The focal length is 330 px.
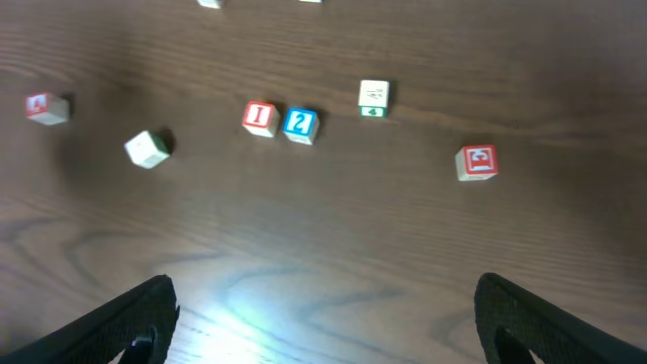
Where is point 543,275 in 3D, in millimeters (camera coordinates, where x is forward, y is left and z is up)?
(321, -220, -94)

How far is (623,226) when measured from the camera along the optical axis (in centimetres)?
32.0

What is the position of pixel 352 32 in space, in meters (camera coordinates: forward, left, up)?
(0.406, -0.039, 0.183)

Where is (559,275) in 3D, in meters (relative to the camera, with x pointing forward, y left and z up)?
(0.319, -0.235, -0.093)

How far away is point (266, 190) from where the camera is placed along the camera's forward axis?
1.245 feet

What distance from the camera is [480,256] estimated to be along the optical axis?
33.3 cm

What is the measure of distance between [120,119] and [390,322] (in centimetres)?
41.3

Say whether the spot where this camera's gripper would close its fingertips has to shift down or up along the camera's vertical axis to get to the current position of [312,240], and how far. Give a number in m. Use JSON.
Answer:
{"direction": "down", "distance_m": 0.031}

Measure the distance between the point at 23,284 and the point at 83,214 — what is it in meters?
0.108

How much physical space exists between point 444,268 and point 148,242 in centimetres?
33.6

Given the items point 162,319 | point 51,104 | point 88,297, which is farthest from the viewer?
point 51,104

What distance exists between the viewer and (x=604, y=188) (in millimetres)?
330

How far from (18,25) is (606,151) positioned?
0.787 meters

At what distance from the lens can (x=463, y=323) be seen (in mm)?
323

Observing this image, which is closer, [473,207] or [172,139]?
[473,207]

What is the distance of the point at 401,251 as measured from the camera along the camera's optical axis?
34.5cm

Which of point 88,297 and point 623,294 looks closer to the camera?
point 623,294

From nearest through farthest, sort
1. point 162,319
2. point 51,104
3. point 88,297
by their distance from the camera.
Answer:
point 162,319, point 88,297, point 51,104

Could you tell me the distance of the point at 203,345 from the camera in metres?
0.354

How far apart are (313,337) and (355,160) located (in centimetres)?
19.4

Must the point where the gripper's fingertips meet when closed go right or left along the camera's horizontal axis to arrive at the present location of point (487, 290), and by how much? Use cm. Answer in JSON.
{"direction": "right", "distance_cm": 4.5}

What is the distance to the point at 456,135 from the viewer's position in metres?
0.362

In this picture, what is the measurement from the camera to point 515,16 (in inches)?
14.99

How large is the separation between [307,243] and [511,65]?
0.305 metres

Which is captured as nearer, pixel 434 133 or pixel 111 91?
pixel 434 133

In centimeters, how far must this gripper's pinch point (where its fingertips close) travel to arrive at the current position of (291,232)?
27.4

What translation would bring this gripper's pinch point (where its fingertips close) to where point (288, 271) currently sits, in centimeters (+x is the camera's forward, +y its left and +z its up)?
(26.2, 3.5, -6.4)
